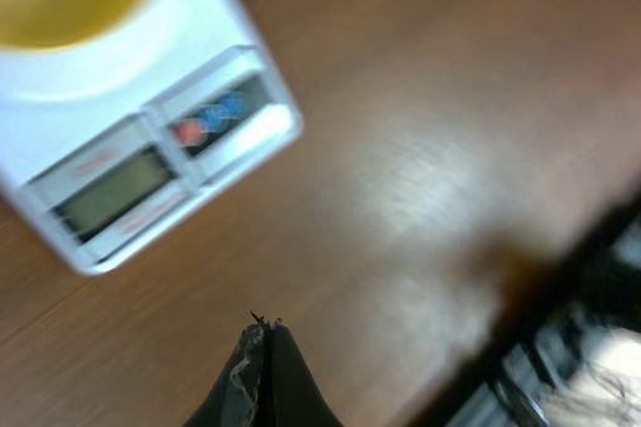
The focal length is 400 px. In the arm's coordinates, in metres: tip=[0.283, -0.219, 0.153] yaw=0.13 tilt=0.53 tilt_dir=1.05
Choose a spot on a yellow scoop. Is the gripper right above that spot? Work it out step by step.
Yellow scoop: at (10, 13)
Spot straight below the gripper: (184, 247)
Offset right in the picture ≈ -0.079 m
Offset up in the picture ≈ 0.110 m
Picture right, in the arm's axes = (cos(yaw), sin(yaw)) = (cos(0.13), sin(0.13)) = (0.992, 0.130)
Picture up, in the arm's axes = (-sin(yaw), cos(yaw)) = (-0.130, 0.992)
Move = offset right × picture right + offset up × picture up = -0.079 × (0.992, 0.130) + 0.110 × (-0.130, 0.992) = (-0.093, 0.099) m
New position = tip + move = (0.283, -0.219) + (-0.093, 0.099) = (0.190, -0.120) m
Distance to move = √((-0.093)² + 0.099²) = 0.136 m
Lined up (within 0.02 m)? 0.136 ≥ 0.02, so no
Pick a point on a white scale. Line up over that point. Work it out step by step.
White scale: at (109, 128)
Spot straight below the gripper: (184, 247)
Offset right in the picture ≈ -0.042 m
Offset up in the picture ≈ 0.067 m
Picture right, in the arm's axes = (cos(yaw), sin(yaw)) = (cos(0.13), sin(0.13)) = (0.992, 0.130)
Picture up, in the arm's axes = (-sin(yaw), cos(yaw)) = (-0.130, 0.992)
Move = offset right × picture right + offset up × picture up = -0.042 × (0.992, 0.130) + 0.067 × (-0.130, 0.992) = (-0.050, 0.061) m
New position = tip + move = (0.283, -0.219) + (-0.050, 0.061) = (0.233, -0.158) m
Distance to move = √((-0.050)² + 0.061²) = 0.079 m
Lined up before moving (within 0.02 m)? 0.079 ≥ 0.02, so no
